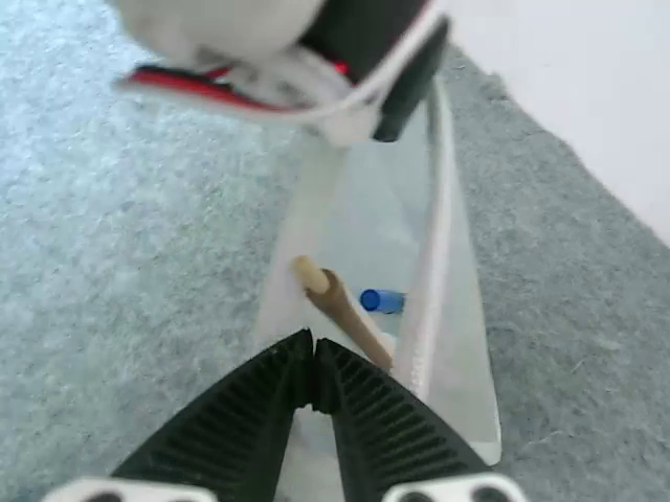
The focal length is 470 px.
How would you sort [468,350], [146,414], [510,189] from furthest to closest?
1. [510,189]
2. [468,350]
3. [146,414]

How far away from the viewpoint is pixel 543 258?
0.362m

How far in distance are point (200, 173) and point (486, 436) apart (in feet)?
0.829

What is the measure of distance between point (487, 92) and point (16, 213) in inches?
16.33

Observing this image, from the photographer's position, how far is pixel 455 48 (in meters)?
0.512

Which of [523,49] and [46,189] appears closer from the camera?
[46,189]

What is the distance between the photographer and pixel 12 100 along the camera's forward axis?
335 mm

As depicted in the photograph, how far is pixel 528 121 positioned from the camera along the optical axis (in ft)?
1.514

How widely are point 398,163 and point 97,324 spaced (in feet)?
0.797

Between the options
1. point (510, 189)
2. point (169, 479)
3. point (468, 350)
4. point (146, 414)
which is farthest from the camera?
point (510, 189)

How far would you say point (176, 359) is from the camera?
260 mm

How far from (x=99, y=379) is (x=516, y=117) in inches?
16.35

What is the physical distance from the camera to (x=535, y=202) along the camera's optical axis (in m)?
0.397

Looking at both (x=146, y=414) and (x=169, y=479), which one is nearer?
(x=169, y=479)

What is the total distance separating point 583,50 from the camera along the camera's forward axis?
42.1cm

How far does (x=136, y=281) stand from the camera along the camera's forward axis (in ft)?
0.918

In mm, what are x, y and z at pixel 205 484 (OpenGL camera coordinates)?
(-23, -38, -77)

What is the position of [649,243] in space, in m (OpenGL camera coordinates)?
(0.256, 0.007, -0.399)

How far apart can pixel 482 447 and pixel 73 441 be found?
0.210m

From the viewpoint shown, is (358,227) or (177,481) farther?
(358,227)

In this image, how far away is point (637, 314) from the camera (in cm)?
35.1

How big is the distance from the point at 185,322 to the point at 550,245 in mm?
276

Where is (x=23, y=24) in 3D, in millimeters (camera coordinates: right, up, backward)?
(-263, 186, -382)
